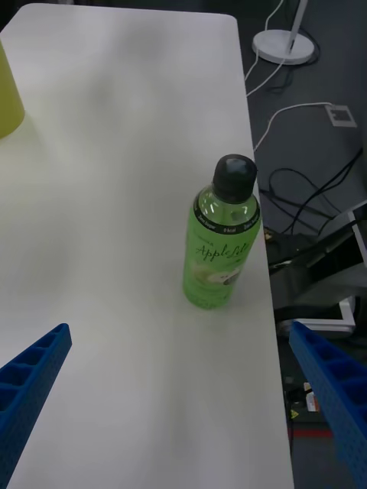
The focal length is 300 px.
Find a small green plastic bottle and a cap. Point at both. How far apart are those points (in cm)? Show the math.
Small green plastic bottle: pixel (222, 226), depth ≈ 24.1 cm
Cap: pixel (232, 179), depth ≈ 21.3 cm
Offset in the image plane ≈ 3.2 cm
Depth offset = 24.1 - 21.3 = 2.8 cm
Total distance = √(offset in the image plane² + depth offset²) = √(3.2² + 2.8²) = 4.3 cm
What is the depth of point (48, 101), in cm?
60.4
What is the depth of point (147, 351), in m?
0.349
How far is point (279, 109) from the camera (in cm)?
192.2
